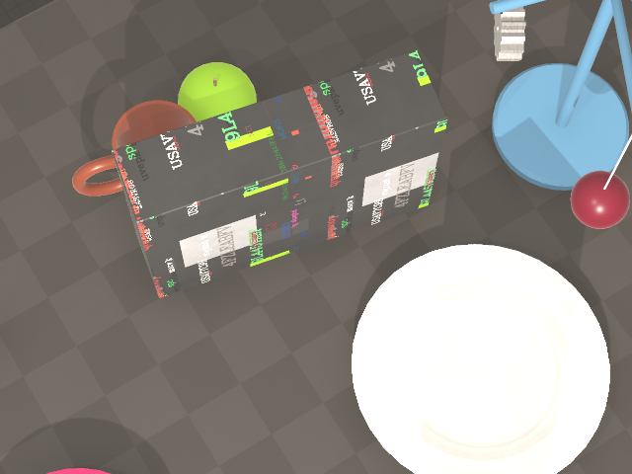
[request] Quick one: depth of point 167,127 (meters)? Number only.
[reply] 1.098
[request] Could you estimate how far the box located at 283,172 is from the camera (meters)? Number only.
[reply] 0.951
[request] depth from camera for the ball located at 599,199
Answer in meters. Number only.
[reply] 0.974
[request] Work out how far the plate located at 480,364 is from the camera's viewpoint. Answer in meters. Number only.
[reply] 1.065
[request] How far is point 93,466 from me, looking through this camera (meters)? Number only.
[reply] 1.038
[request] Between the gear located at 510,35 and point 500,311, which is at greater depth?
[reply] point 500,311
